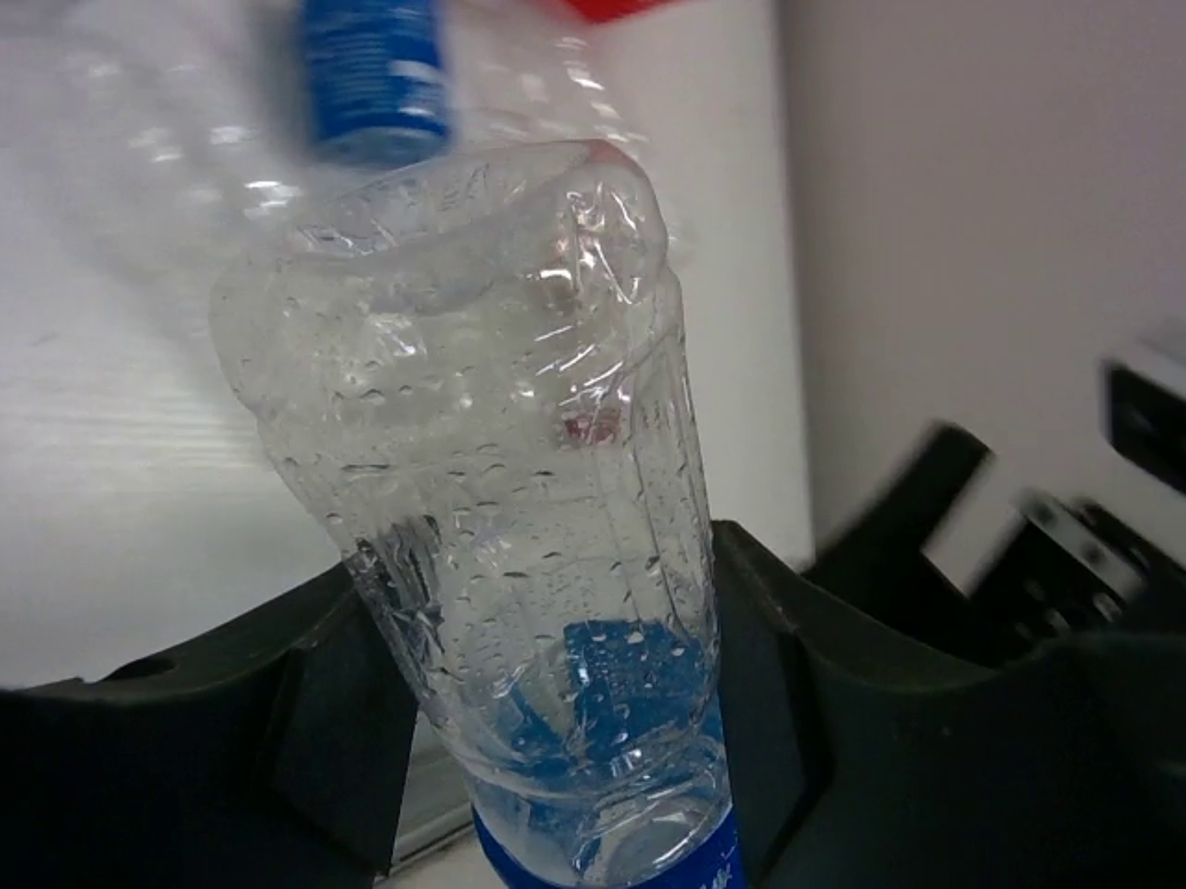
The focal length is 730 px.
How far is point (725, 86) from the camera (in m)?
0.69
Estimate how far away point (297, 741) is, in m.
0.08
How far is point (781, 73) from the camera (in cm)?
76.2
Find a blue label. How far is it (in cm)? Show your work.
Position in the image: (373, 50)
Edges: (310, 80), (443, 80)
Span in the image = 443 − 310 = 133 px
Real span ≈ 5.6 cm
Distance from the camera = focal length × real span / span in the image = 730 × 5.6 / 133 = 30.7 cm
